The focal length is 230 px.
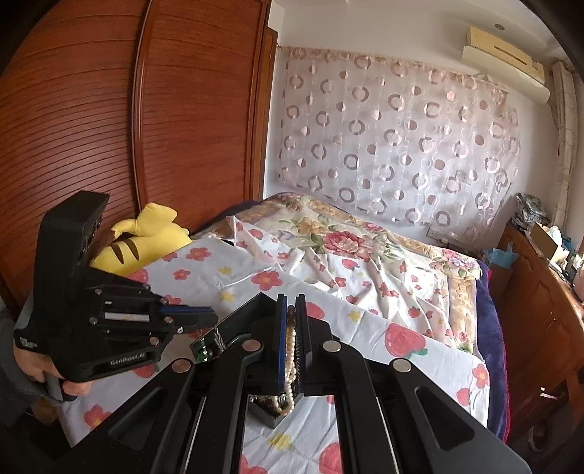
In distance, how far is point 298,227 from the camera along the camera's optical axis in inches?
46.12

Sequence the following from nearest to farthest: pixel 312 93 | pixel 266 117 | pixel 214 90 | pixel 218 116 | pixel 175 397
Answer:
pixel 175 397 → pixel 214 90 → pixel 218 116 → pixel 312 93 → pixel 266 117

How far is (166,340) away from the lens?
0.136 meters

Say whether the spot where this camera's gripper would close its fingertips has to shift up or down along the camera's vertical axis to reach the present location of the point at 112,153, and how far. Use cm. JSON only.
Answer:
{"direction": "up", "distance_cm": 37.8}

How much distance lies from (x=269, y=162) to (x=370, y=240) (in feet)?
5.025

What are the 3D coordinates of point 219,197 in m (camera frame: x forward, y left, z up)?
(1.175, 0.393, 0.269)

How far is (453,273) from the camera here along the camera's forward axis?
925 mm

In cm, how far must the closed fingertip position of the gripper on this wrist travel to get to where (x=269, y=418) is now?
13.9

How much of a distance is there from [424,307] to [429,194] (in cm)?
132.7

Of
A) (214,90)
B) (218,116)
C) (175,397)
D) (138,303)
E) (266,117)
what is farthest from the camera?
(266,117)

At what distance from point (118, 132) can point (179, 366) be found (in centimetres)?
90.8

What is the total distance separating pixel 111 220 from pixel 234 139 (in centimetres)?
75.9

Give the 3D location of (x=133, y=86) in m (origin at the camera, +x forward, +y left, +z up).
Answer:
(0.501, 0.569, 0.576)

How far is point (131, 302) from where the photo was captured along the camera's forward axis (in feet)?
0.499

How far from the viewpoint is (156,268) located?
408 mm

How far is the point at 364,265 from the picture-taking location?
3.141 feet

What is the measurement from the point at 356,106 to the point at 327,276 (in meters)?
1.595

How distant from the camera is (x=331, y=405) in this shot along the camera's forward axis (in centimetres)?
22.3

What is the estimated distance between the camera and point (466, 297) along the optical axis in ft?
2.554

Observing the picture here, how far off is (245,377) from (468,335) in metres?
0.932

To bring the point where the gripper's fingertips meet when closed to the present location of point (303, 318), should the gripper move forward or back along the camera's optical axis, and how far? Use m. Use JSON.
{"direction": "back", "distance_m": 0.031}

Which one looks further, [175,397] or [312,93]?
[312,93]

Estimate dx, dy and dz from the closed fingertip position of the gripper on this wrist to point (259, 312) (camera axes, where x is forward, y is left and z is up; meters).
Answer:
(0.181, 0.046, -0.059)

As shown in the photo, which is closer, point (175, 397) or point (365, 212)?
point (175, 397)

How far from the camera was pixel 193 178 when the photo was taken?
0.962 m

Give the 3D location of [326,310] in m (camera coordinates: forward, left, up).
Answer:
(0.365, -0.060, -0.109)

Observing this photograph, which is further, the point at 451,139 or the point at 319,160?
the point at 319,160
